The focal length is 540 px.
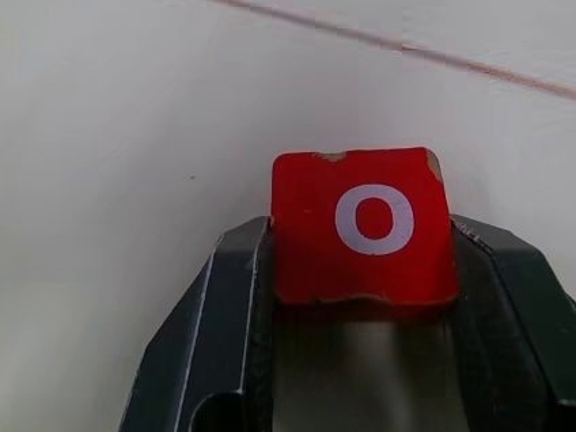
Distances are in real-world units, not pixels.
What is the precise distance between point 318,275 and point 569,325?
1.55 inches

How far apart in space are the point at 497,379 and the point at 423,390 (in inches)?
1.02

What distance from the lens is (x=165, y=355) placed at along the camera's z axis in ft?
0.218

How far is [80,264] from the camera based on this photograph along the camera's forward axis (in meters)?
0.109

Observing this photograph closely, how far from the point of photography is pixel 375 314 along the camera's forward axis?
9.4 cm

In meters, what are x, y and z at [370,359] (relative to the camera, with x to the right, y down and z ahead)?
(0.015, 0.026, 0.098)

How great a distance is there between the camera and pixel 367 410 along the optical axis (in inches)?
3.67

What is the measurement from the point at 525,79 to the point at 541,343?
0.086 meters

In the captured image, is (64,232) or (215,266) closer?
(215,266)

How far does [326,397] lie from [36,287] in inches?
2.44

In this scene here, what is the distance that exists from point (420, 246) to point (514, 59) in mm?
69

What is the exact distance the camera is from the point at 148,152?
0.407ft

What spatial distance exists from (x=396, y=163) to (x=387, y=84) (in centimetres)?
3.7

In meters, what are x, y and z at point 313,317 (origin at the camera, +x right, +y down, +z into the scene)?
(0.004, 0.018, 0.096)

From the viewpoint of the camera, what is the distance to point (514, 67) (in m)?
0.133

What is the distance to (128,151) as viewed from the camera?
0.124m

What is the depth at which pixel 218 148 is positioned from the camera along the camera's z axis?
0.124 metres

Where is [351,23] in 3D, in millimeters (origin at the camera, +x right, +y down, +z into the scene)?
(17, -52, 144)

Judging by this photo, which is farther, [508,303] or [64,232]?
[64,232]

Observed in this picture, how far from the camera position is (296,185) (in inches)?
4.06
